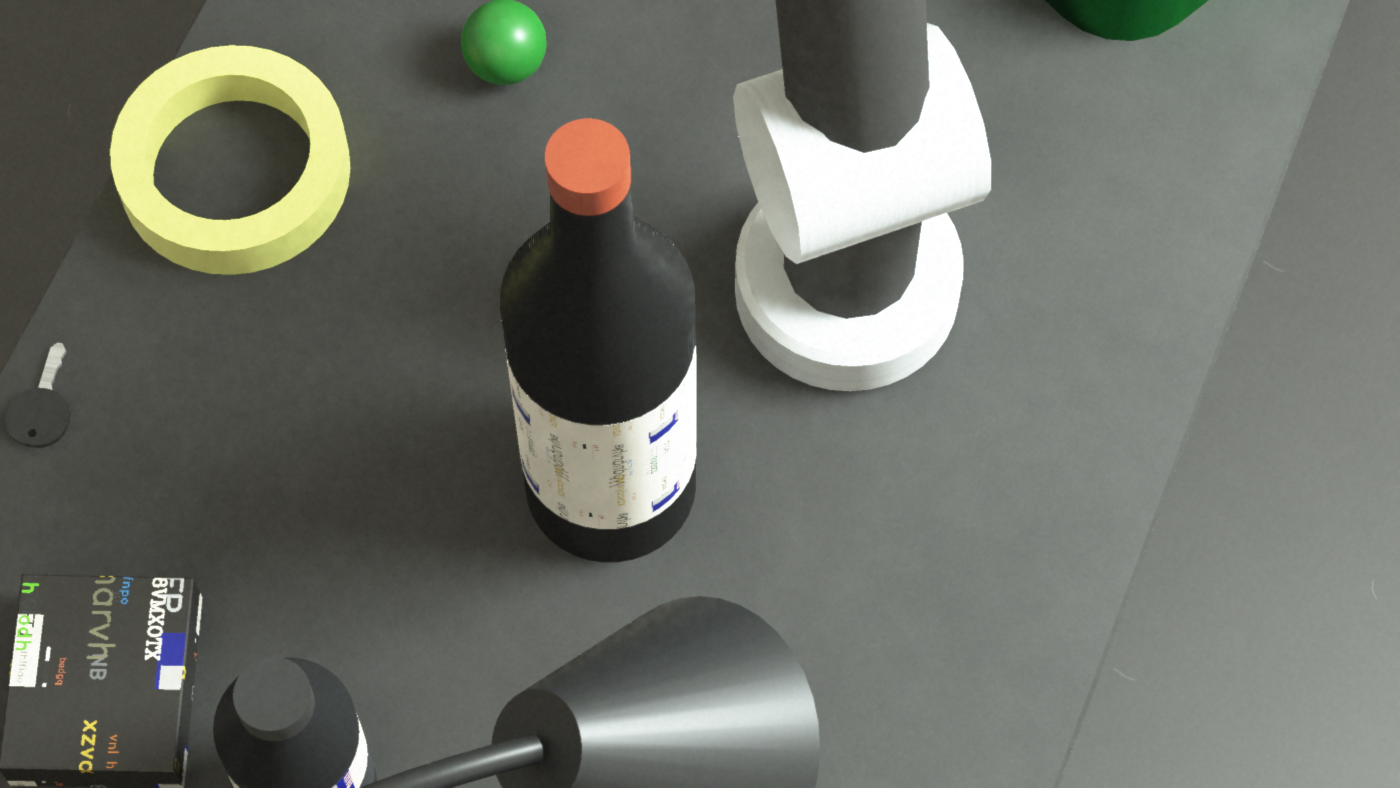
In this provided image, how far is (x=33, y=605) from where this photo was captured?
1.295 meters

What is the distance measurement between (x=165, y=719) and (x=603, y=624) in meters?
0.191

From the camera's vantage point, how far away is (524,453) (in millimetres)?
1273

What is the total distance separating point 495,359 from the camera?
54.00 inches

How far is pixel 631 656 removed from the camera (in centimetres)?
104.8

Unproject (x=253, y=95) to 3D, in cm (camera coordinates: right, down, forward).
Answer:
(-20.9, -14.0, 142.1)

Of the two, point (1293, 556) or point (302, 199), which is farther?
point (1293, 556)

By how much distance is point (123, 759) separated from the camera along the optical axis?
126.7 cm

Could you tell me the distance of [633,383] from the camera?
45.86 inches

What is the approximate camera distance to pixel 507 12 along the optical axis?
4.596 ft

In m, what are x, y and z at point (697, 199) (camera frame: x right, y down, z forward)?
(-0.001, -0.090, 1.405)

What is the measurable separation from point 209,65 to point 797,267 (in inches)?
11.76

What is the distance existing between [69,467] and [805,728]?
1.437 feet

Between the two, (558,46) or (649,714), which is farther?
(558,46)

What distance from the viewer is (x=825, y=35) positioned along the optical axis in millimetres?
1169

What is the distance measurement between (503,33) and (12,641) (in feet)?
1.156

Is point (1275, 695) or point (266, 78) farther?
point (1275, 695)
